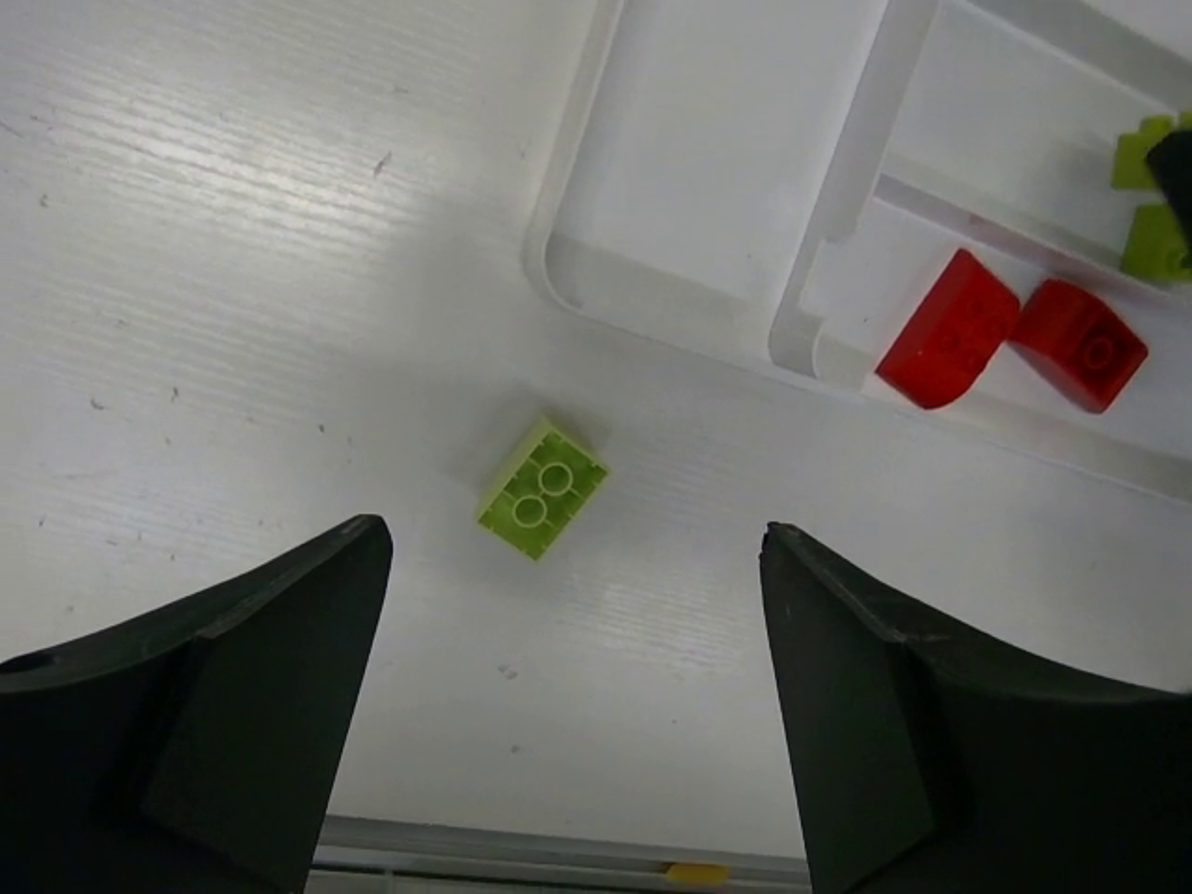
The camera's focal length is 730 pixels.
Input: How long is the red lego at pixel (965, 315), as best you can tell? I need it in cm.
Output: 5.8 centimetres
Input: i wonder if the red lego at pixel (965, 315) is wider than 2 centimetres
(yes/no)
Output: Yes
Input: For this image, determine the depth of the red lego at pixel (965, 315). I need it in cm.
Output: 29.7 centimetres
